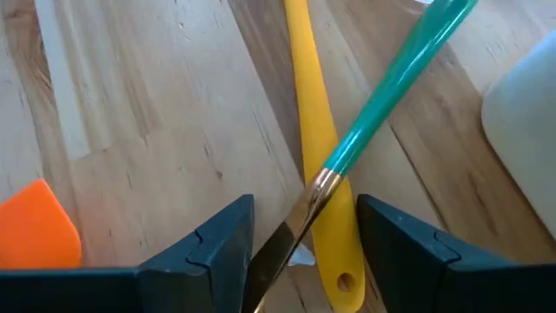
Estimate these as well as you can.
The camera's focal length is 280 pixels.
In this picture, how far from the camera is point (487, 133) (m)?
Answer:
About 0.103 m.
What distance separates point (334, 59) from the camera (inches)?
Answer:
About 4.4 in.
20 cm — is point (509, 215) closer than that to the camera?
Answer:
Yes.
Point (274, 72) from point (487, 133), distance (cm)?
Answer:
About 8.3 cm.
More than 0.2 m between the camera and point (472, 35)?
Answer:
No.
